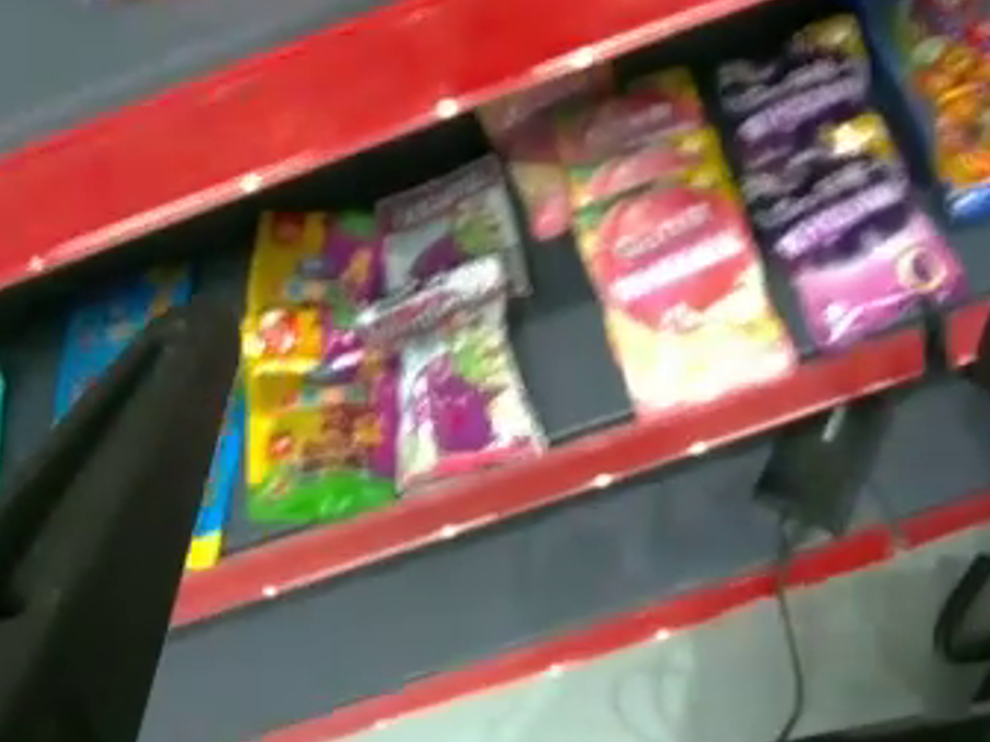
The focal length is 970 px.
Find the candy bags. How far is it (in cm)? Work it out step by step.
Position in the image: (679, 266)
Edge pixels: (589, 271), (744, 215)
Apparent size = √((744 − 589)² + (271 − 215)²) = 165 px
Real size ≈ 11.5 cm
Distance from the camera = focal length × real size ÷ apparent size = 970 × 11.5 ÷ 165 = 67.6 cm
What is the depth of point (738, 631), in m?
1.057
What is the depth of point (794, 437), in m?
1.007
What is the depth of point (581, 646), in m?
1.037
